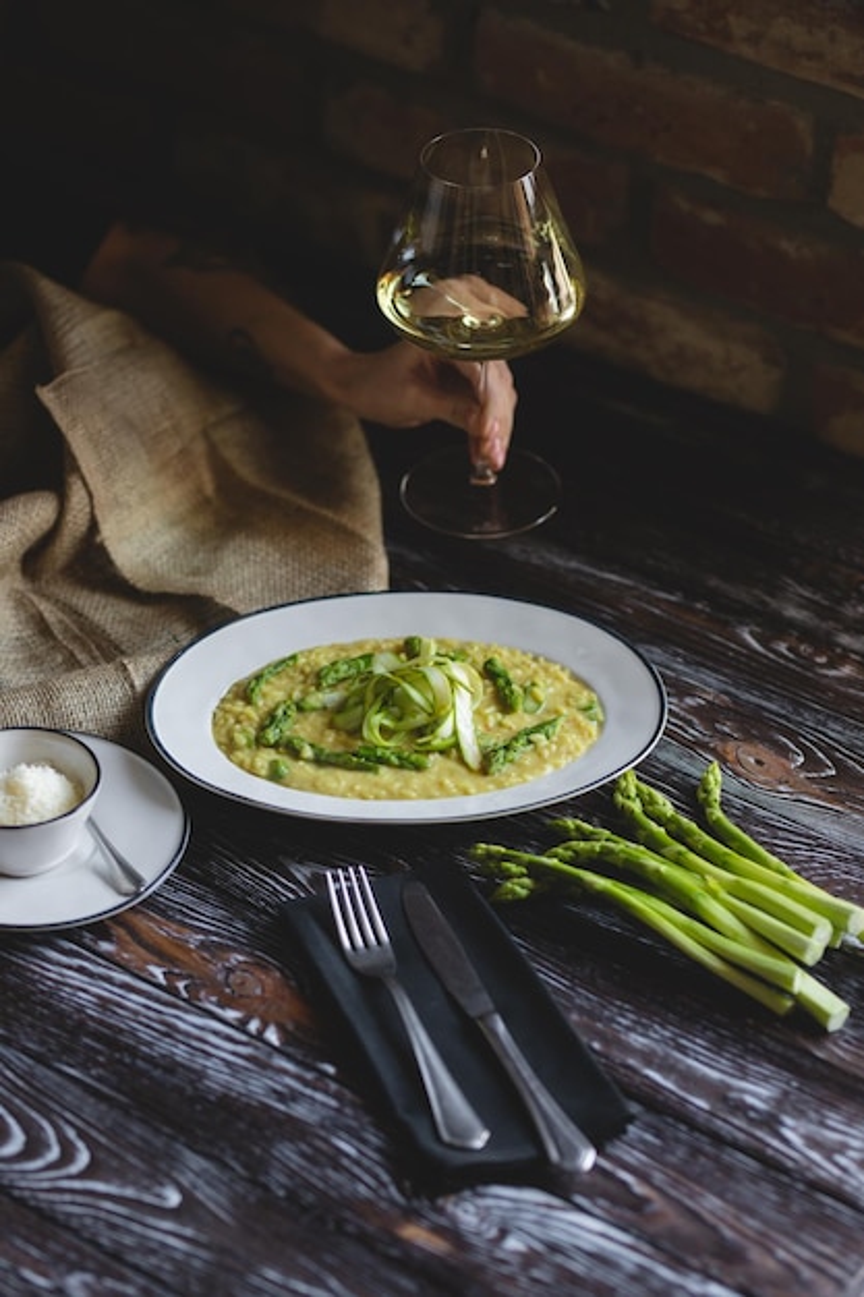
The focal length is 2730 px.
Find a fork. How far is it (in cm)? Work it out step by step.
Position in the image: (382, 966)
Opposite edges: (338, 871), (471, 1146)
Span in the image = sqrt((471 - 338)**2 + (1146 - 871)**2) = 305 px
True span ~ 15.4 cm
Distance = focal length * true span / span in the image = 2730 * 15.4 / 305 = 137.8 cm
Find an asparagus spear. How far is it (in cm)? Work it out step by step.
Position in the image: (639, 910)
Opposite edges: (477, 844), (792, 997)
Span in the image = sqrt((792 - 477)**2 + (997 - 844)**2) = 350 px
True span ~ 17.9 cm
Distance = focal length * true span / span in the image = 2730 * 17.9 / 350 = 139.6 cm
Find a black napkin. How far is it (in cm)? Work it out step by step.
Position in the image: (456, 1034)
Opposite edges: (324, 898), (597, 1142)
Span in the image = sqrt((597 - 324)**2 + (1142 - 898)**2) = 366 px
True span ~ 17.9 cm
Distance = focal length * true span / span in the image = 2730 * 17.9 / 366 = 133.5 cm
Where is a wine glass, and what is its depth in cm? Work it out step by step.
Position in the image: (481, 309)
Opposite edges: (481, 127), (481, 537)
Span in the image = 537 - 127 = 410 px
True span ~ 24.0 cm
Distance = focal length * true span / span in the image = 2730 * 24.0 / 410 = 159.8 cm
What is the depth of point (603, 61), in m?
1.79
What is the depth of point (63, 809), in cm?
142.1
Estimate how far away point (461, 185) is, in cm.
156.7
